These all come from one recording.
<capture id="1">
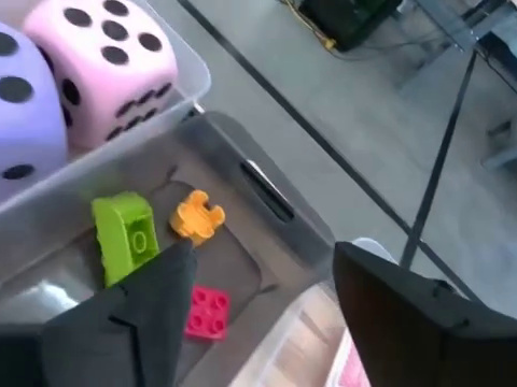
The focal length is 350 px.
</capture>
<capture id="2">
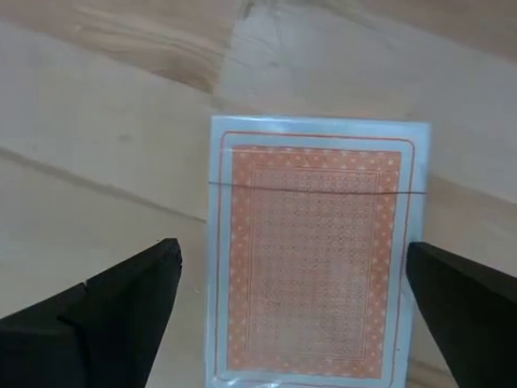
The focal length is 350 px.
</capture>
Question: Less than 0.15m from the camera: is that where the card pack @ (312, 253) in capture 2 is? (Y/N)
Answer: Y

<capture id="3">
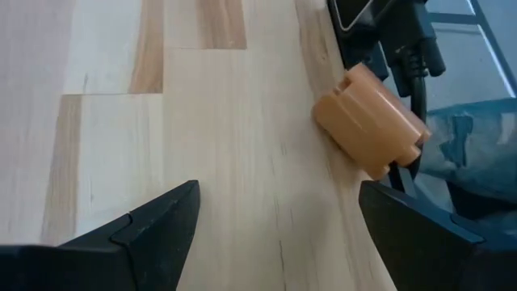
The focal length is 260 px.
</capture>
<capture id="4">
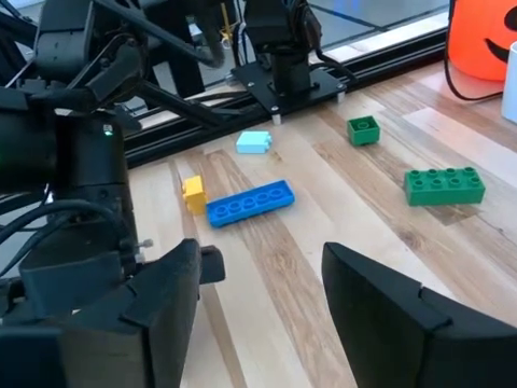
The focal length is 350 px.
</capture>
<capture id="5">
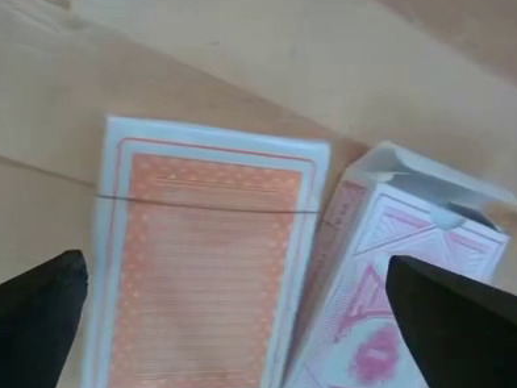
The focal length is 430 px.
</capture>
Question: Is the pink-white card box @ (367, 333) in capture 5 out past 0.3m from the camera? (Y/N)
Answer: N

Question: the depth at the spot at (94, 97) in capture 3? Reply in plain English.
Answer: The spot at (94, 97) in capture 3 sits about 0.12m away.

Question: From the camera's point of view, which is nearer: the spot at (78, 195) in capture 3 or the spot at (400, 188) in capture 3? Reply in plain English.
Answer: I'd say the spot at (78, 195) in capture 3.

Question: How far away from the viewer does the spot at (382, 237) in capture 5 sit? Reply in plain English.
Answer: Depth: 0.15m.

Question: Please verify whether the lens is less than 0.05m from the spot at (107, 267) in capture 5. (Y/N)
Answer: N

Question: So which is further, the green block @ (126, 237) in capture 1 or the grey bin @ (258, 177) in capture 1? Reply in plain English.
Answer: I think the grey bin.

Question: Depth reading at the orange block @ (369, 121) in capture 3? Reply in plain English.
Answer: Looks like 0.11m.

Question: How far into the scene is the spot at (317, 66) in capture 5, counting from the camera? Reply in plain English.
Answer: Looks like 0.15m.

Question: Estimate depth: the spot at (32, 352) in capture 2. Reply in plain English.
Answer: About 0.05m.

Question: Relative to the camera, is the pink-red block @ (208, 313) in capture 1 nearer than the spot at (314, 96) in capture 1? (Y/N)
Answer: Y

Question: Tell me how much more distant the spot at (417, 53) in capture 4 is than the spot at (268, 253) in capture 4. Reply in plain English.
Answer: Close to 0.25m.

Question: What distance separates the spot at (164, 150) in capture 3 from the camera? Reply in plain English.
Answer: The camera is 0.11m from the spot at (164, 150) in capture 3.

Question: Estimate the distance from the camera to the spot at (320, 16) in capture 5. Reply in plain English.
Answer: Roughly 0.14m from the viewpoint.

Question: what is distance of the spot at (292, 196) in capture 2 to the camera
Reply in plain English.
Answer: Maybe 0.11m.

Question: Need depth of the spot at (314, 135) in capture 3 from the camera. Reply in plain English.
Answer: I'd estimate 0.13m.

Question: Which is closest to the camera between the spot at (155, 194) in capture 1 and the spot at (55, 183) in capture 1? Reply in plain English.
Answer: It's the spot at (55, 183) in capture 1.

